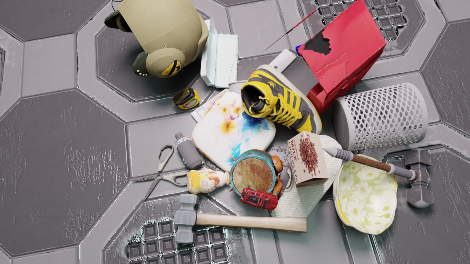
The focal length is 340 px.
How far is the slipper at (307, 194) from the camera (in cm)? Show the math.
Edge pixels: (334, 139), (284, 217)
Real size across the line of sight: about 23.9 cm
Size in pixels = sqrt((334 - 284)^2 + (217 - 139)^2) = 93 px
Distance = focal length * real size / size in pixels = 340 * 23.9 / 93 = 87.4 cm
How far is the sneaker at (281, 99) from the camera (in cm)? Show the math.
Edge pixels: (252, 73), (318, 134)
Real size across the line of sight: about 22.9 cm
Size in pixels = sqrt((318 - 252)^2 + (134 - 73)^2) = 90 px
Distance = focal length * real size / size in pixels = 340 * 22.9 / 90 = 86.5 cm
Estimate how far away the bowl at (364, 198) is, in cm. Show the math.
Edge pixels: (365, 165), (365, 233)
Real size across the line of sight: about 16.7 cm
Size in pixels = 233 - 165 = 68 px
Distance = focal length * real size / size in pixels = 340 * 16.7 / 68 = 83.5 cm
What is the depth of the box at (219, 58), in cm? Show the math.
Edge pixels: (211, 21), (207, 85)
Real size across the line of sight: about 19.1 cm
Size in pixels = sqrt((211 - 207)^2 + (85 - 21)^2) = 64 px
Distance = focal length * real size / size in pixels = 340 * 19.1 / 64 = 101.5 cm
